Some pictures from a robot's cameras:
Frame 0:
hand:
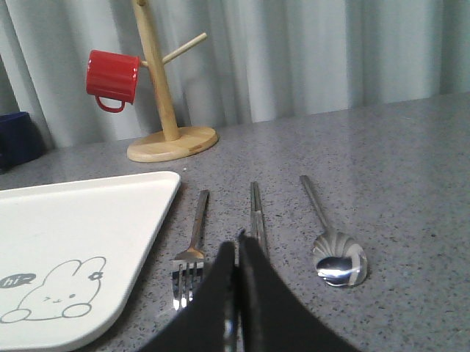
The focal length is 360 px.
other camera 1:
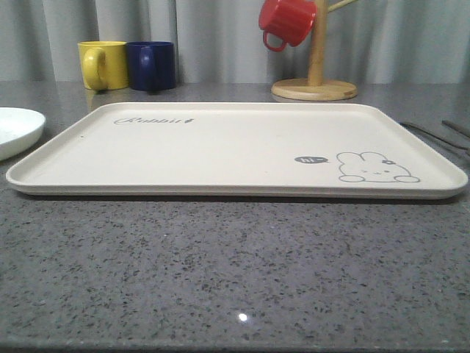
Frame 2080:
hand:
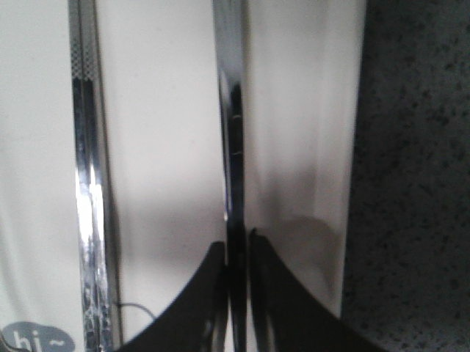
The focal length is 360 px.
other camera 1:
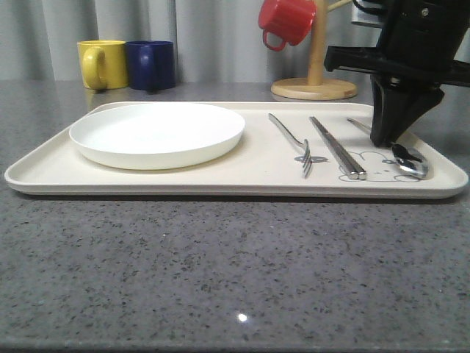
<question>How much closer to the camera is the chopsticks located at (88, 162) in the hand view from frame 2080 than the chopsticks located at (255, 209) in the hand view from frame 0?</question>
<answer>228 millimeters</answer>
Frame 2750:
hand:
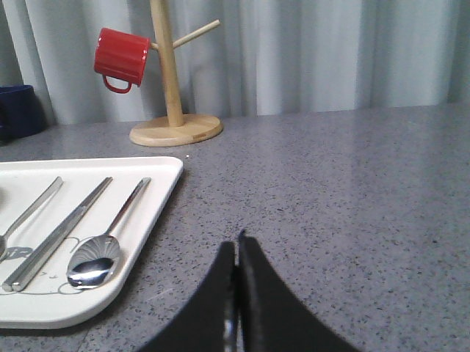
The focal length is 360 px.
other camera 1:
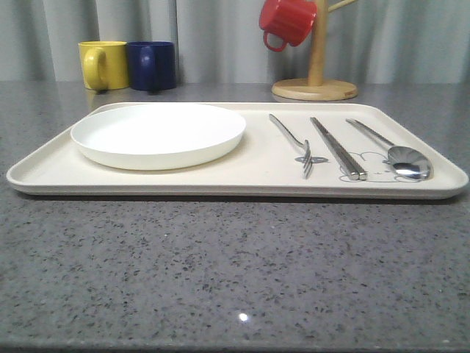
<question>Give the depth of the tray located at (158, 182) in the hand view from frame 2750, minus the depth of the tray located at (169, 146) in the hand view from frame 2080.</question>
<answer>284 millimeters</answer>
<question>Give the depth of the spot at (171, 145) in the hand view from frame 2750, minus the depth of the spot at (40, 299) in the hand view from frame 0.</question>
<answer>256 millimeters</answer>
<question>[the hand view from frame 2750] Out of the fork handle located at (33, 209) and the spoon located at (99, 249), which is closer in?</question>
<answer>the spoon</answer>
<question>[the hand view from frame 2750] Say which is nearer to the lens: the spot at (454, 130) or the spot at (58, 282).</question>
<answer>the spot at (58, 282)</answer>
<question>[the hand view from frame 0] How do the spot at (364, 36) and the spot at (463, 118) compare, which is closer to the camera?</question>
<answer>the spot at (463, 118)</answer>
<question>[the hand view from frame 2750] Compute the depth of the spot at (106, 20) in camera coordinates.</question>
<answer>around 620 millimeters</answer>
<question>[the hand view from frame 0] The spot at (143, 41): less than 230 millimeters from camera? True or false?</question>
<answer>false</answer>
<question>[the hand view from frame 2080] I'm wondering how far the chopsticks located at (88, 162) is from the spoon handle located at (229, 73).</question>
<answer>around 59 millimeters</answer>
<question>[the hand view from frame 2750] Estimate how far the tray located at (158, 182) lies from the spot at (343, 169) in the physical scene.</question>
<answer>around 212 millimeters</answer>
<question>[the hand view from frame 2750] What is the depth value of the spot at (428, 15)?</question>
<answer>around 583 millimeters</answer>
